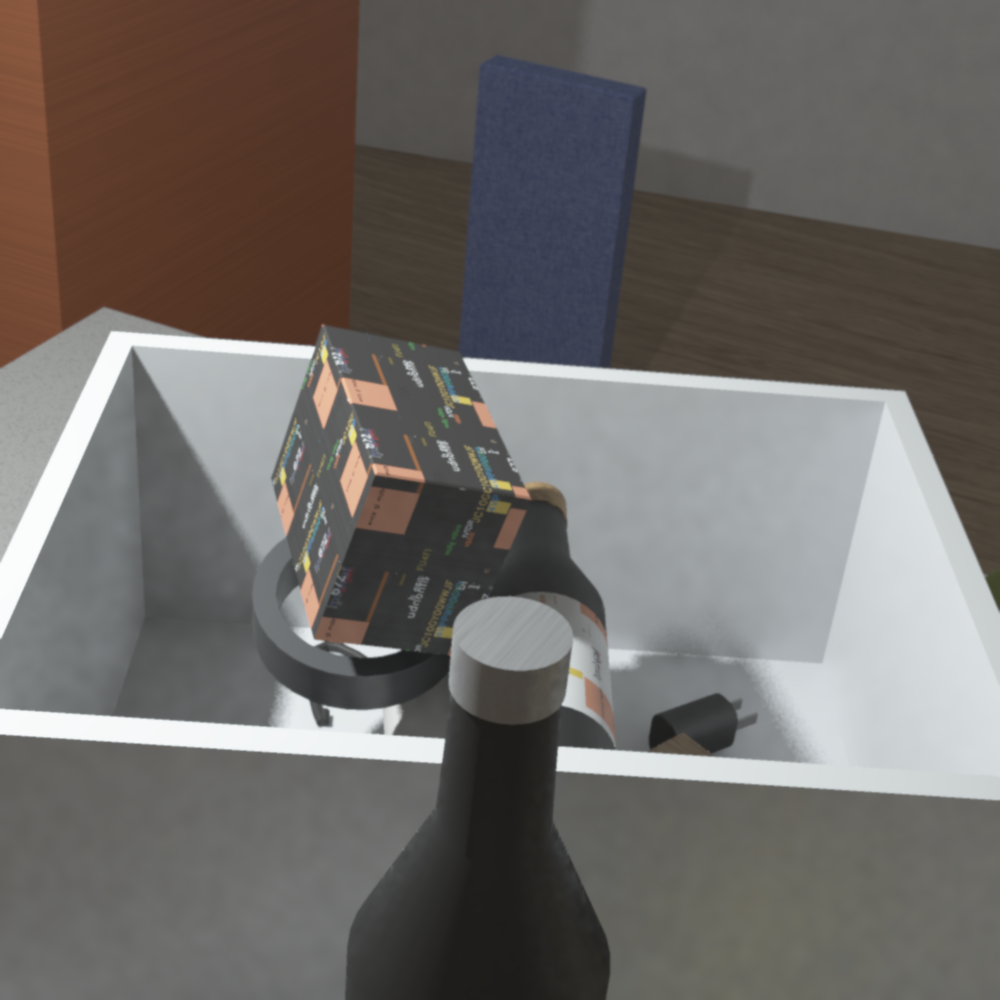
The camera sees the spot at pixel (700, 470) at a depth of 820 mm.
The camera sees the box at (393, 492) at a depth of 623 mm.
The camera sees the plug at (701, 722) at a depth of 795 mm.
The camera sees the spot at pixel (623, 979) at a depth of 605 mm.
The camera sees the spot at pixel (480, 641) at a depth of 392 mm.
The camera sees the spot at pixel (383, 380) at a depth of 683 mm.
